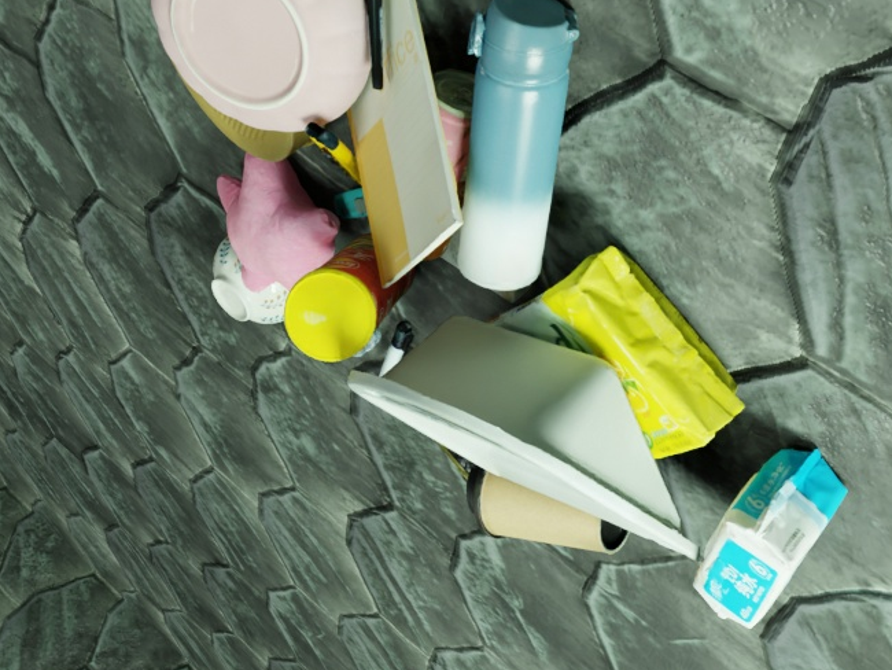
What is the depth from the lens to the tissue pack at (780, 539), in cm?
94.4
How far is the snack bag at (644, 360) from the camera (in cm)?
99.5
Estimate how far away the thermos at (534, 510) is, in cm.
115.7
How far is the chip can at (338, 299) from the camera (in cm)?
104.6
